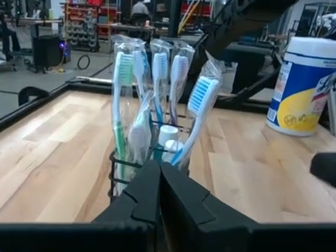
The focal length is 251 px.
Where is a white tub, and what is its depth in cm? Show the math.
Position in the image: (307, 84)
Edge pixels: (289, 134), (319, 38)
Apparent size = √((319 - 289)² + (134 - 38)²) = 101 px
Actual size ≈ 21.4 cm
Distance from the camera = focal length × actual size / apparent size = 251 × 21.4 / 101 = 53.2 cm
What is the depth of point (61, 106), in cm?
62.5
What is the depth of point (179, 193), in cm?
7.5
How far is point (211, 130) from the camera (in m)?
0.573
